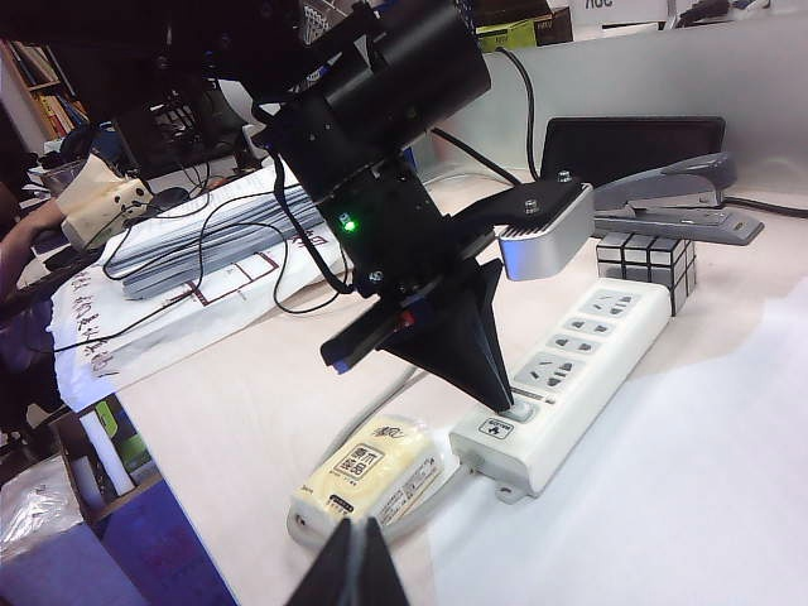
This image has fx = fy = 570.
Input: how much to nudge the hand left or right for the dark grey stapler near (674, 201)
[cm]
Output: 19.2 cm right.
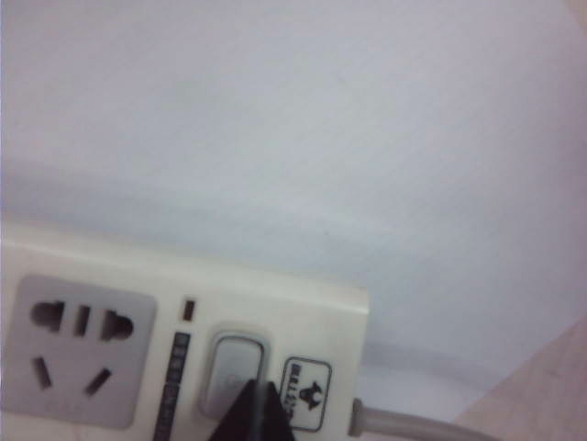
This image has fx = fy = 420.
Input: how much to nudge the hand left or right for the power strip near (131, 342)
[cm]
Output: 3.4 cm left.
